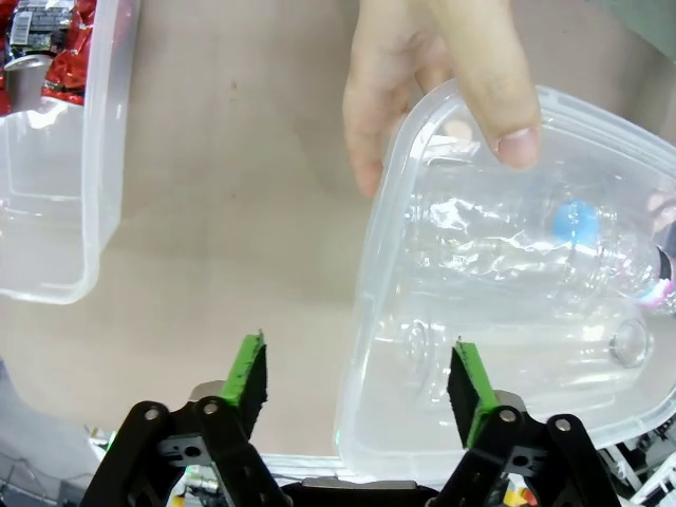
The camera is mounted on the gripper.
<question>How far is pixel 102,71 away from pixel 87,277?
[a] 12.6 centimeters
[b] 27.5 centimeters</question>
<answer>a</answer>
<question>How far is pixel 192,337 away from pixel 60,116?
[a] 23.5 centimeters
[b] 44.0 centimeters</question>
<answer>a</answer>
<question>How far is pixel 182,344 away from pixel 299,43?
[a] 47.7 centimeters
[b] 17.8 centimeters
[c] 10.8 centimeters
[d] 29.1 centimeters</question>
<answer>d</answer>
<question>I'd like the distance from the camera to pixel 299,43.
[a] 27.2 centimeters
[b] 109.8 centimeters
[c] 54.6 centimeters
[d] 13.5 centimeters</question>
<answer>a</answer>
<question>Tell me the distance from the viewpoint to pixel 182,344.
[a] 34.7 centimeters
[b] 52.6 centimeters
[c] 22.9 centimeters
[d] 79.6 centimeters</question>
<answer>a</answer>
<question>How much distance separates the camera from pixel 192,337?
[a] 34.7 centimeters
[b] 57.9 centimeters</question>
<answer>a</answer>
